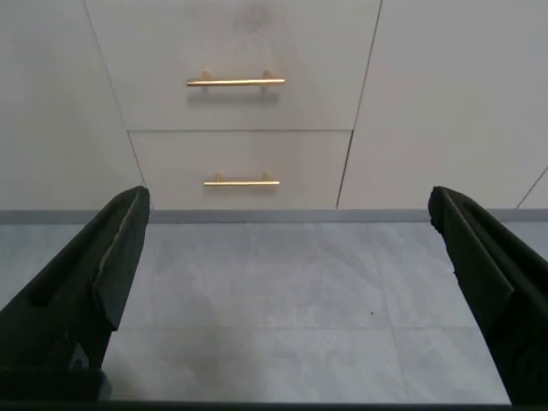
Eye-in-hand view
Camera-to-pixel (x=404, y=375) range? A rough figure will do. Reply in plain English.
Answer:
Around 764mm.
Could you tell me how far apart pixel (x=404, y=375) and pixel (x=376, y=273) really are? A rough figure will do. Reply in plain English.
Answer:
~231mm
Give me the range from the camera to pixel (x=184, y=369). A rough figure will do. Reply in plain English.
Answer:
The camera is 764mm from pixel (x=184, y=369).
